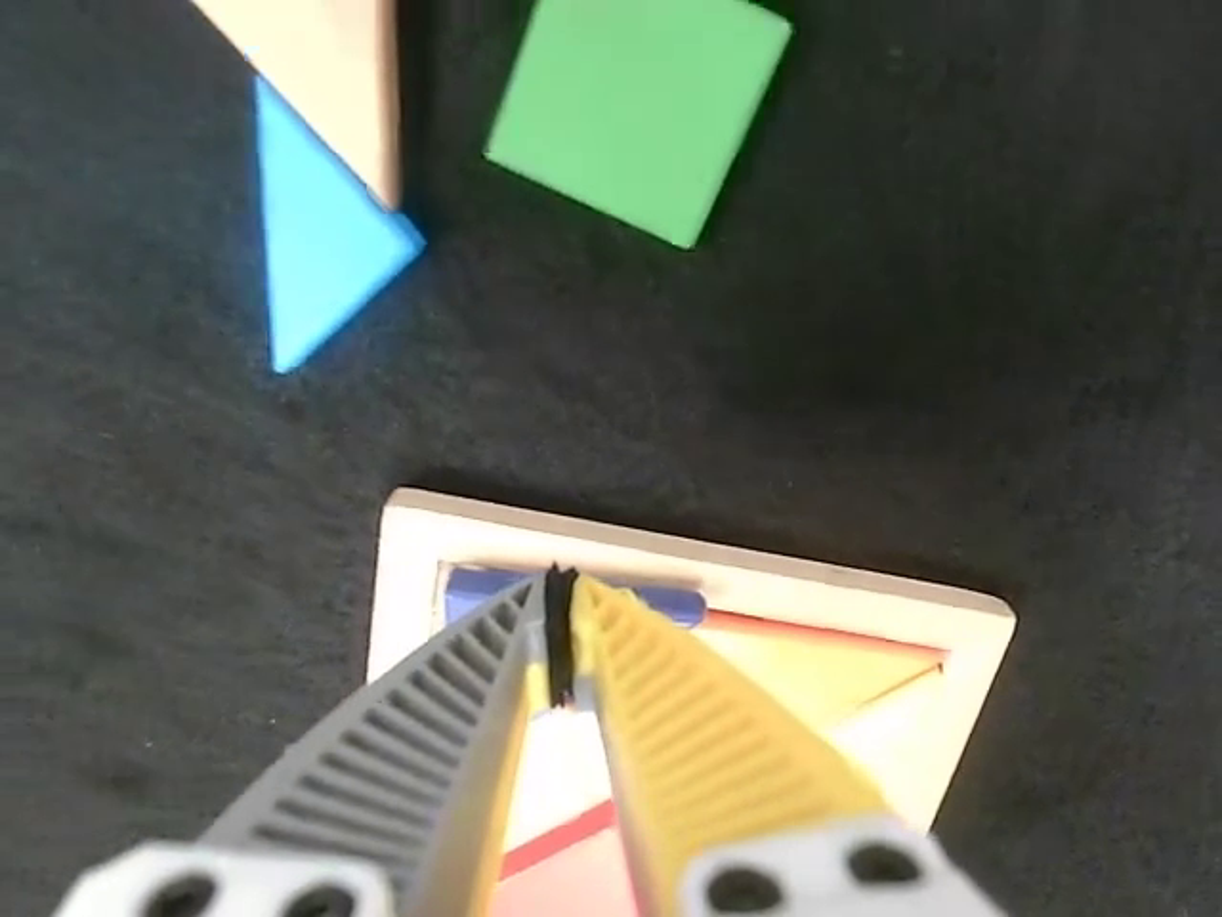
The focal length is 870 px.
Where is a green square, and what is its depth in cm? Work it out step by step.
Location: (631, 104)
Edges: (526, 39), (742, 137)
Span in pixels = √((742 - 526)² + (137 - 39)²) = 237 px
Real span ≈ 3.2 cm
Distance = focal length × real span / span in pixels = 870 × 3.2 / 237 = 11.7 cm
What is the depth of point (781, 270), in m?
0.134
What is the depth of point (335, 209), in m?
0.125
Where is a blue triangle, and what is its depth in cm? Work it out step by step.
Location: (333, 247)
Edges: (264, 224), (402, 216)
Span in pixels = √((402 - 264)² + (224 - 216)²) = 138 px
Real span ≈ 2.0 cm
Distance = focal length × real span / span in pixels = 870 × 2.0 / 138 = 12.6 cm
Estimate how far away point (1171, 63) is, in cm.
11.9
